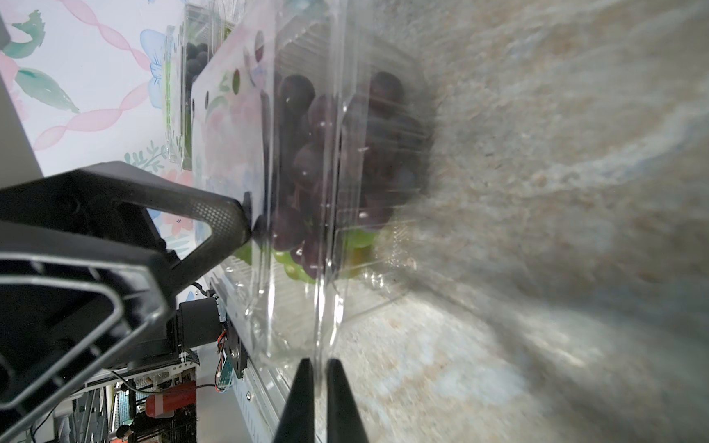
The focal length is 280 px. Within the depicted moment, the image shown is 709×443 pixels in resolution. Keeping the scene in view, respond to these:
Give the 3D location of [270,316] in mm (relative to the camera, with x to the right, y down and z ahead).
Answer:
(-36, 38, 115)

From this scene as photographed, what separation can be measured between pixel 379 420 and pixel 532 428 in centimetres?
7.7

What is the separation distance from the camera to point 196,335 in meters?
0.417

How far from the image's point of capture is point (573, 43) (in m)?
0.093

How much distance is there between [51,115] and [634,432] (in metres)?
0.835

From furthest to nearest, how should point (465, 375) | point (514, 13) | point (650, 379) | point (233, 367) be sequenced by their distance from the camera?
point (233, 367) > point (465, 375) > point (514, 13) > point (650, 379)

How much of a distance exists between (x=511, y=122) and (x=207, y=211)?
127 millimetres

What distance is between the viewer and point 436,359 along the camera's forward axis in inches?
5.52

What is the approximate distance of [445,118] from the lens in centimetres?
12.9

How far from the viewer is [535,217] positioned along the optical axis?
0.103m

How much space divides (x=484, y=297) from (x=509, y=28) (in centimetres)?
9.7

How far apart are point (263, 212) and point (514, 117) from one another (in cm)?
10.2

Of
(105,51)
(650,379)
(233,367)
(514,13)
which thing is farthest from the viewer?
(105,51)

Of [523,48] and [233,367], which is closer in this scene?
[523,48]

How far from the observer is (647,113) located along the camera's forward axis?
0.082 meters

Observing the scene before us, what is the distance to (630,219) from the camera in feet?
0.280

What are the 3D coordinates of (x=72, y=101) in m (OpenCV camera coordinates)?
(-0.574, -0.227, 0.509)

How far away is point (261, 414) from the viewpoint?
0.358 meters

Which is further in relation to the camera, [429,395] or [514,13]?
[429,395]

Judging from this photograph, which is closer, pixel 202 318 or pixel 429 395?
pixel 429 395

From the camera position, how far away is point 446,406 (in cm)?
13.6

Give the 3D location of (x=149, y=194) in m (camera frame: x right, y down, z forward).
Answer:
(-0.092, -0.011, 0.116)

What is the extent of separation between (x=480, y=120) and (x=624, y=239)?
0.059 metres
